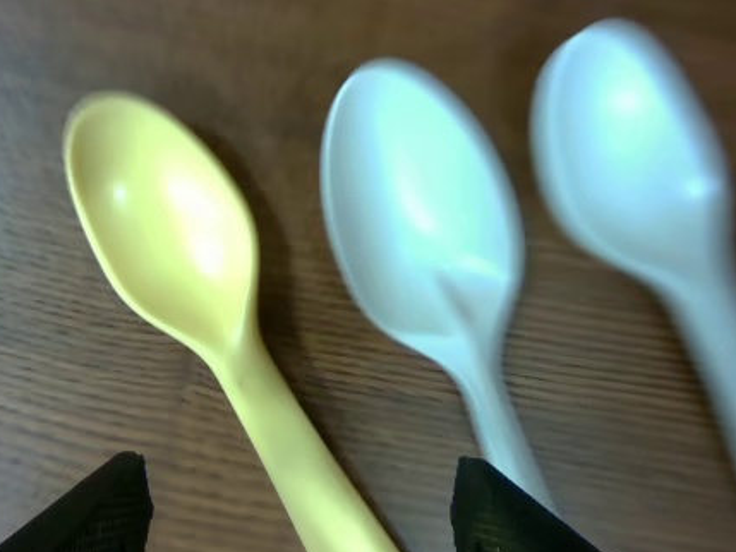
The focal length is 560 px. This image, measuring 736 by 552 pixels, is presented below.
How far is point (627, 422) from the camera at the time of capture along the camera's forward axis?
5.48 inches

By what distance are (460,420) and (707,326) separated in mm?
60

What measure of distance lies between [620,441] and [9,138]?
0.158 m

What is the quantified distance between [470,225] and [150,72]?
0.077 meters

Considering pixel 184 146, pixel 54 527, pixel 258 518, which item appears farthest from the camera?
pixel 258 518

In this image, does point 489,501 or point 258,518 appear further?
point 258,518

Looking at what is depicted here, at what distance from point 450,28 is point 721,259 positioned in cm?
8.0

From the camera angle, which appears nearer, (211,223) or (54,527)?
(54,527)

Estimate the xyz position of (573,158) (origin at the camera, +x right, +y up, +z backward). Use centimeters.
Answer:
(4.2, 2.4, -12.2)

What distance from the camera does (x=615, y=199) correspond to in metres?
0.124

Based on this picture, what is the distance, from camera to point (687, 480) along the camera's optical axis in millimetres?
142

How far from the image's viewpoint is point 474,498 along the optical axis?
0.087 meters

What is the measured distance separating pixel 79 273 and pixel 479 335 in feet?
0.298

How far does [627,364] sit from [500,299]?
38 millimetres

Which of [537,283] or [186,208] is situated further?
[537,283]

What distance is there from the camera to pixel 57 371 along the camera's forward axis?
121 mm

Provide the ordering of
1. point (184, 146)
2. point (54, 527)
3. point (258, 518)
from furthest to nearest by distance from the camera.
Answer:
point (258, 518), point (184, 146), point (54, 527)

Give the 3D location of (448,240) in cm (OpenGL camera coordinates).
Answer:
(1.6, 0.7, -11.9)

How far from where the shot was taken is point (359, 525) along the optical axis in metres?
0.125

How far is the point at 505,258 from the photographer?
0.401ft

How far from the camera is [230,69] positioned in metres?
0.120

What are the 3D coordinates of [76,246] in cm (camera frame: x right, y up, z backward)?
(-6.6, 0.7, -11.9)

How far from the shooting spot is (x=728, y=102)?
13.5 centimetres
